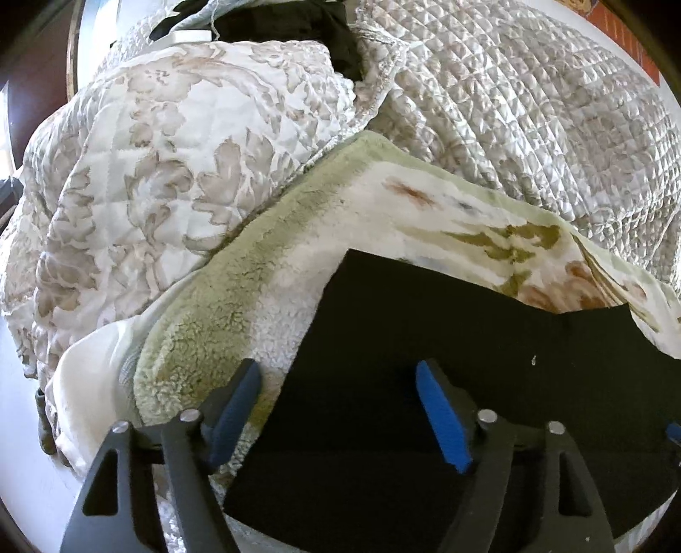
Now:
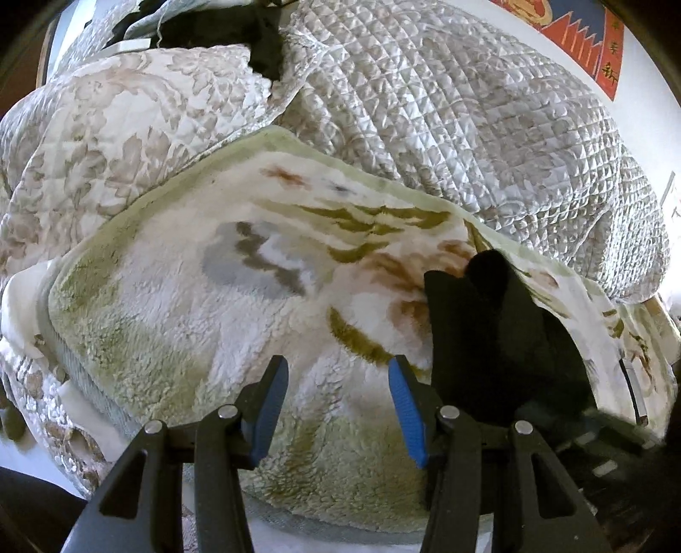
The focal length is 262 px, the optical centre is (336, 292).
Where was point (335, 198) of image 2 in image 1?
[468, 219]
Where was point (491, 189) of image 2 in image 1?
[584, 196]
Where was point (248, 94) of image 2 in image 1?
[340, 95]
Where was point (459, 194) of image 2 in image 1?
[557, 203]
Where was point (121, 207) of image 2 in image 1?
[221, 239]
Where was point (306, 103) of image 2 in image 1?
[397, 106]
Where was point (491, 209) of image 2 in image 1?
[585, 217]
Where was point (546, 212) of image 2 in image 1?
[630, 217]
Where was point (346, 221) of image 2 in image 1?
[490, 248]
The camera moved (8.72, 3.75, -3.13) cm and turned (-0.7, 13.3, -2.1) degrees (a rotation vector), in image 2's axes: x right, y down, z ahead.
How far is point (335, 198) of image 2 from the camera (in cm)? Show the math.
Same point in image 1: (468, 219)
Lens distortion: too large to triangulate
Estimated depth ≈ 31.3 cm
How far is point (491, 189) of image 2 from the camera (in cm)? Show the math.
Same point in image 1: (584, 196)
Lens distortion: too large to triangulate
Estimated depth ≈ 44.4 cm
